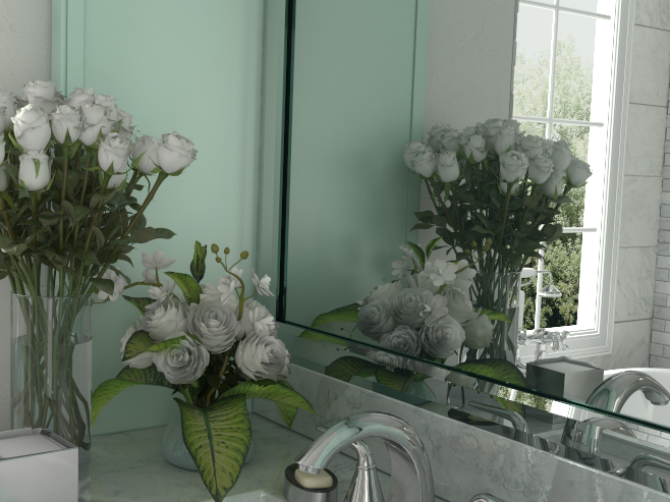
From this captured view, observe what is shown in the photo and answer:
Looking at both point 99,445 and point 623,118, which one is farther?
point 99,445

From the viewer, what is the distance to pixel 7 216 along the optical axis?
131cm

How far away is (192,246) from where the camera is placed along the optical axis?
178 cm

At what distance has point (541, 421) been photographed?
4.20ft

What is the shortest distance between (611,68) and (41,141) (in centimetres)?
79

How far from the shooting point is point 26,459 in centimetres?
124

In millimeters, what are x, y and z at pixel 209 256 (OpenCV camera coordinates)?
(-253, 10, 1802)

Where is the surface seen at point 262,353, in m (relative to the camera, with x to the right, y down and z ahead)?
(-0.12, 0.17, 1.48)

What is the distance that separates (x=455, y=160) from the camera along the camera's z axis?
1.42 meters

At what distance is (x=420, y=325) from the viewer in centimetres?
150

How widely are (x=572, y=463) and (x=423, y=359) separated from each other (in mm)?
327

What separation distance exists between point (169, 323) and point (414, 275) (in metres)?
0.41

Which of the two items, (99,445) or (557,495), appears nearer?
(557,495)

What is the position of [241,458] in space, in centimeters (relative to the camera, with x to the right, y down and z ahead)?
(-14, 32, 136)

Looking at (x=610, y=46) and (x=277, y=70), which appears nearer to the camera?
(x=610, y=46)

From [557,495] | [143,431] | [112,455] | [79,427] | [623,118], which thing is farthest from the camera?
[143,431]

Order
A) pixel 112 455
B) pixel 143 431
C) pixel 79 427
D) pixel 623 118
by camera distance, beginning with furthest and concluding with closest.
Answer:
pixel 143 431
pixel 112 455
pixel 79 427
pixel 623 118

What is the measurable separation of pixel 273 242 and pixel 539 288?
67cm

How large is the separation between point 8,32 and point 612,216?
1.07 meters

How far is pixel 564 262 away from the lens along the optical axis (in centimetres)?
126

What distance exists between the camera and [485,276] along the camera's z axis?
138 centimetres

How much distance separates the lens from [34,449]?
1275 mm

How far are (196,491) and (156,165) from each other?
0.52 metres
